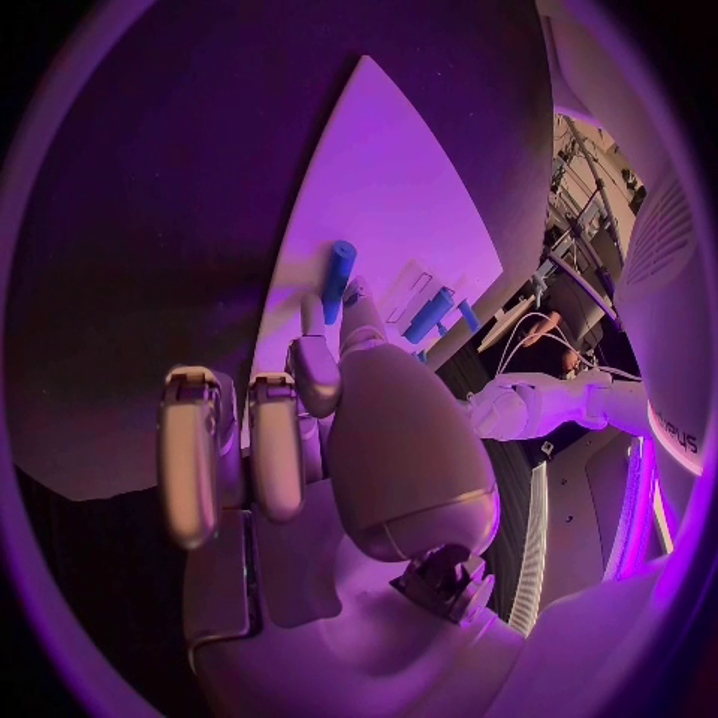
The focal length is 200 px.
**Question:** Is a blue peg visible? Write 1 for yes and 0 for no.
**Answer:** 1

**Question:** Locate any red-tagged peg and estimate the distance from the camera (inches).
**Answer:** red-tagged peg not found

